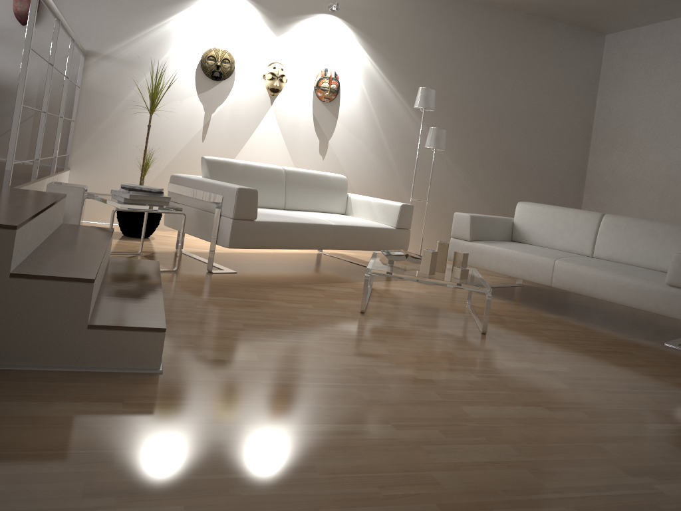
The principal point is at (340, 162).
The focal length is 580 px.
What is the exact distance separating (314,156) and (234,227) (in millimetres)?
2207

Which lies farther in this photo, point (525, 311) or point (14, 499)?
point (525, 311)

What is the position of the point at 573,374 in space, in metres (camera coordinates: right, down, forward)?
(1.07, 0.97, 2.67)

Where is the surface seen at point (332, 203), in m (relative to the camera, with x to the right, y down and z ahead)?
(-0.07, 0.36, 5.05)

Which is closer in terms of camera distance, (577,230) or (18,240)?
(18,240)

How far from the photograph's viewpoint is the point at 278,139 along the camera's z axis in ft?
18.6

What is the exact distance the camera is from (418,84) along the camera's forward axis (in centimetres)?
611

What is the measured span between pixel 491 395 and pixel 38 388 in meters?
1.58

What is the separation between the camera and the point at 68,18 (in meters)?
5.04

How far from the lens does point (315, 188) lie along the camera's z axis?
493 cm

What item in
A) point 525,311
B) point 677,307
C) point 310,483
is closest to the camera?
point 310,483

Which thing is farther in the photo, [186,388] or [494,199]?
[494,199]

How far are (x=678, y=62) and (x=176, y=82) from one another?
493 centimetres

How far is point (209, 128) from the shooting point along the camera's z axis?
545cm

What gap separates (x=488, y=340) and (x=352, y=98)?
330 centimetres

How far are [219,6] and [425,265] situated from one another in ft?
10.9

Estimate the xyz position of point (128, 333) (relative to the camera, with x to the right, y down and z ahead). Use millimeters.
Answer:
(-714, 574, 1958)

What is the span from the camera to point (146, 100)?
527 centimetres

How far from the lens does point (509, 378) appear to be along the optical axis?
2.48m

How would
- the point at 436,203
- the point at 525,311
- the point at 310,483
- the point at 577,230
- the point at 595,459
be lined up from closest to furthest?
the point at 310,483
the point at 595,459
the point at 525,311
the point at 577,230
the point at 436,203

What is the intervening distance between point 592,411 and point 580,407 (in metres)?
0.04

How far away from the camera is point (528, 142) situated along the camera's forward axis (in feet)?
21.5

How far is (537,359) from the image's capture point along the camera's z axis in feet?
9.29
